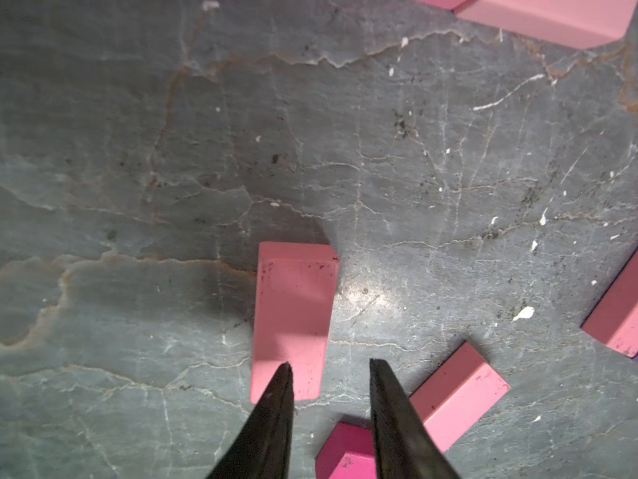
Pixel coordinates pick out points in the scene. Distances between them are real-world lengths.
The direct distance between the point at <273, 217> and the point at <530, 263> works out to 13 cm.
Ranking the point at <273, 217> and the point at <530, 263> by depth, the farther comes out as the point at <530, 263>.
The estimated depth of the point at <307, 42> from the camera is 9 cm.
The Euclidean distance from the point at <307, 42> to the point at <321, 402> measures 15 cm.
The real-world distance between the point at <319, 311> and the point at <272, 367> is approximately 3 cm.
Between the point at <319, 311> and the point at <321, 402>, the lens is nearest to the point at <319, 311>.
